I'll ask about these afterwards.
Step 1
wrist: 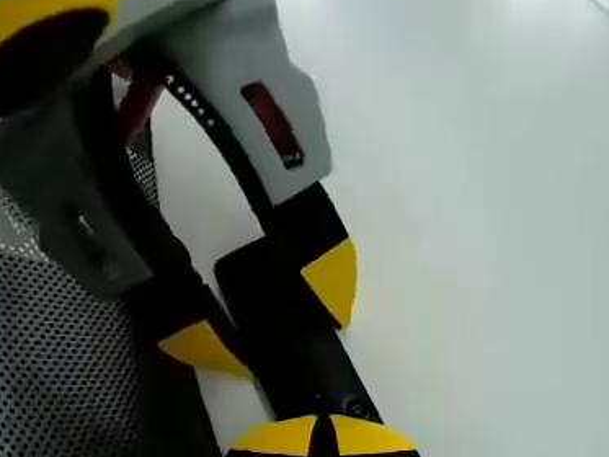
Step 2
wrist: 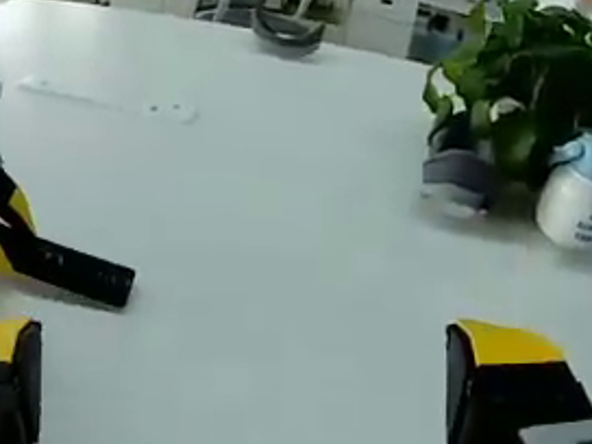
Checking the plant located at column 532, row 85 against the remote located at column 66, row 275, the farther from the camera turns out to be the plant.
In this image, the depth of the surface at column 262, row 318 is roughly 14.7 inches.
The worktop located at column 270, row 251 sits 17.4 inches from the camera.
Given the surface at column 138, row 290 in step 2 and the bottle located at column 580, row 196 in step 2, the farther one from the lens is the bottle located at column 580, row 196 in step 2.
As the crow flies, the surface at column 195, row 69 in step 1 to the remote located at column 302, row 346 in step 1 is 4.2 inches.
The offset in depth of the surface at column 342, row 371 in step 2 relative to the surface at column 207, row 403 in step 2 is 1.8 inches.
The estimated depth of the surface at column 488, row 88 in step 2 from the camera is 21.8 inches.
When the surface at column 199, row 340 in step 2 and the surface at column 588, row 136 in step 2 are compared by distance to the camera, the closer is the surface at column 199, row 340 in step 2.
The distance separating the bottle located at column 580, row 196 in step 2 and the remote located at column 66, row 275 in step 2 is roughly 21.4 inches.
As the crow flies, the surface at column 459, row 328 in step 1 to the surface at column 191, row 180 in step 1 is 6.4 inches.
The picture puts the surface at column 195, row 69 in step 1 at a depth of 2.8 inches.
